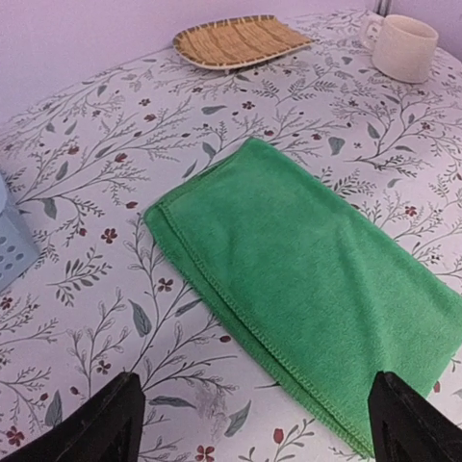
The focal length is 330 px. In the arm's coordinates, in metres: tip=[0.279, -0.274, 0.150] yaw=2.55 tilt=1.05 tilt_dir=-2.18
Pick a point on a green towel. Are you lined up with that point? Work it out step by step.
Green towel: pixel (320, 295)
Spot straight below the gripper: (249, 410)
Error right in the picture: about 0.053 m
Error up in the picture: about 0.085 m
Picture right, in the arm's axes = (cos(yaw), sin(yaw)) = (cos(2.55), sin(2.55)) = (-0.830, 0.558)
Picture up, in the arm's axes = (-sin(yaw), cos(yaw)) = (-0.558, -0.830)
Move = error right * picture right + error up * picture up = 0.053 * (-0.830, 0.558) + 0.085 * (-0.558, -0.830) = (-0.091, -0.041) m
Target = tip + move = (0.279, -0.274) + (-0.091, -0.041) = (0.188, -0.315) m
Distance to move = sqrt((-0.091)^2 + (-0.041)^2) = 0.100 m
Lined up (within 0.02 m)? 0.100 >= 0.02, so no
